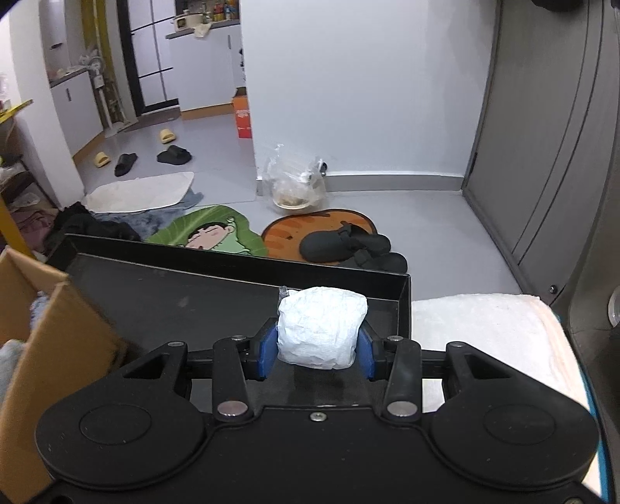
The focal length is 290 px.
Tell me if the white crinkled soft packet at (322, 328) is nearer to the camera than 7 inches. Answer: yes
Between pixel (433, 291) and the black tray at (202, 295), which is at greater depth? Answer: Looks like pixel (433, 291).
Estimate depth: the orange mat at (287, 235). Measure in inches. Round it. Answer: 38 inches.
